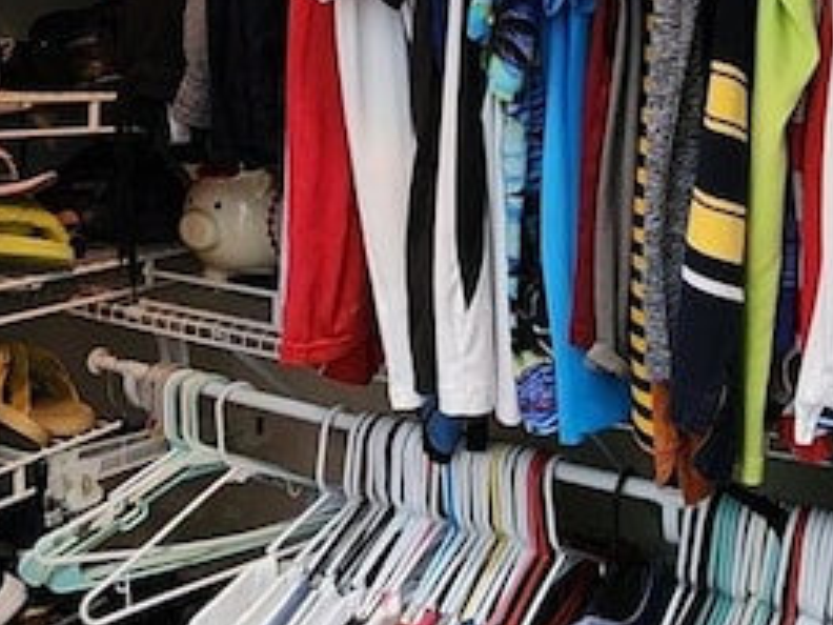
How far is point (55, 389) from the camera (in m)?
1.456
